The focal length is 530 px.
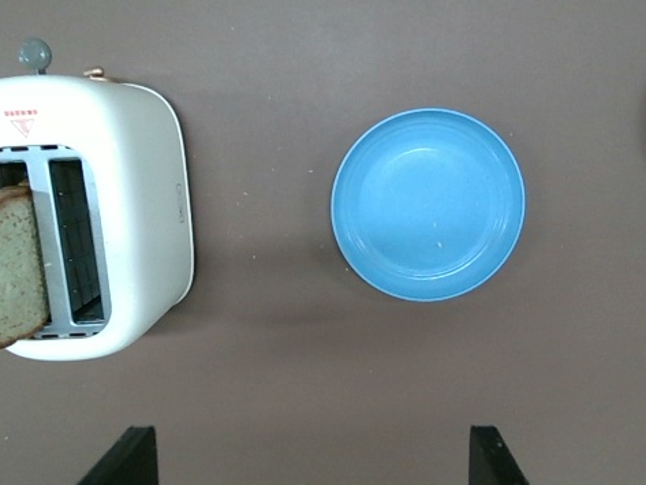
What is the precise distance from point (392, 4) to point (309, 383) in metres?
0.414

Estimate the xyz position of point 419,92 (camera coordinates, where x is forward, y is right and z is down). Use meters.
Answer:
(0.534, 0.099, -0.153)

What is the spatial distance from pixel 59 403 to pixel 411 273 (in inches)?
16.83

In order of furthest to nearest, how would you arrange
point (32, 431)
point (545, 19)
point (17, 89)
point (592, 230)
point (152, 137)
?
1. point (32, 431)
2. point (592, 230)
3. point (545, 19)
4. point (152, 137)
5. point (17, 89)

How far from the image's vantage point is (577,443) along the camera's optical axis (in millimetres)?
612

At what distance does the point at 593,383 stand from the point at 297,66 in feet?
1.587

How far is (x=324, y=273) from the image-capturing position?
0.577m

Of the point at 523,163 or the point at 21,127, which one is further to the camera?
the point at 523,163

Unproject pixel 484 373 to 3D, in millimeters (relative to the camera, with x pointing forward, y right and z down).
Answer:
(596, 184, 149)

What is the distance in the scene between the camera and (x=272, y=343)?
1.954 ft

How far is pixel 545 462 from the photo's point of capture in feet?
2.028

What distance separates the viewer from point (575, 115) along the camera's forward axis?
1.750 feet

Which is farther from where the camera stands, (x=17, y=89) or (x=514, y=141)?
(x=514, y=141)

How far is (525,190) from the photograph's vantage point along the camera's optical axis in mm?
552

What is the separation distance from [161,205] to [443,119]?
28.2 cm

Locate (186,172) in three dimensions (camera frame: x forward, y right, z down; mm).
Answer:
(544, -138, -71)

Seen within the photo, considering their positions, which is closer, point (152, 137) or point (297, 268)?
point (152, 137)

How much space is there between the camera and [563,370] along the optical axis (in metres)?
0.593

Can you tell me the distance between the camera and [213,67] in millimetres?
535

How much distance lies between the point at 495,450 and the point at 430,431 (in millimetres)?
519

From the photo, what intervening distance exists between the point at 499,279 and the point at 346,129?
23.3 centimetres

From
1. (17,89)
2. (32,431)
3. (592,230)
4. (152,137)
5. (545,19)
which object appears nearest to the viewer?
(17,89)

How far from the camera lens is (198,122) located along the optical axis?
0.547m
